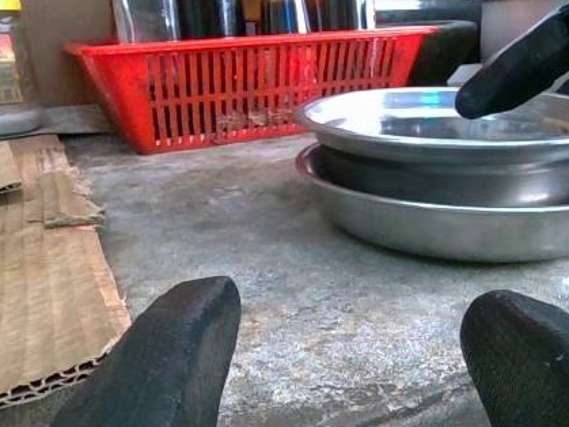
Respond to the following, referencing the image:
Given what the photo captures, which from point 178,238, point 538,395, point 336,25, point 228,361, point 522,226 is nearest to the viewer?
point 538,395

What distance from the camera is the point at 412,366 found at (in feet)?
0.521

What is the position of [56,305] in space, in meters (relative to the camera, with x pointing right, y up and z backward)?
(-0.078, -0.032, -0.194)

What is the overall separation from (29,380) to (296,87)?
376 mm

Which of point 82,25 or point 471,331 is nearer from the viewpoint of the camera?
point 471,331

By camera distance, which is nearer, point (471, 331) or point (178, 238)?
point (471, 331)

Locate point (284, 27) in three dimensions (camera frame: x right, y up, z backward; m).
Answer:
(0.000, 0.157, -0.487)

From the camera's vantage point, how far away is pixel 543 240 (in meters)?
0.204

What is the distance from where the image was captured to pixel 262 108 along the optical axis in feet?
1.545

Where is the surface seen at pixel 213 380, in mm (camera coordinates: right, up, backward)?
(-11, -26, -84)

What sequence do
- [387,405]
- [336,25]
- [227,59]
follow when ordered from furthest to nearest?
1. [336,25]
2. [227,59]
3. [387,405]

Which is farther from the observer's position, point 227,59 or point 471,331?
point 227,59

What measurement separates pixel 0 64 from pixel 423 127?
1.231 ft

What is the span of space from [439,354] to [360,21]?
0.403 m

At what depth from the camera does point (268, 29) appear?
1.608 ft

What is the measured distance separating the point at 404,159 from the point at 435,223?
31 mm

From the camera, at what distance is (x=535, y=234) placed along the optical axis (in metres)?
0.202

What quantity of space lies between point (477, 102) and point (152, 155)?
0.851 ft

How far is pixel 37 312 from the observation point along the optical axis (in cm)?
18.9

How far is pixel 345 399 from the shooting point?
14.8 cm

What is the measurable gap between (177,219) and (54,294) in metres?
0.102

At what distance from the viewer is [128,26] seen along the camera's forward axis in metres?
0.441

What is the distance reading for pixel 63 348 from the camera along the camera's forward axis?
157mm
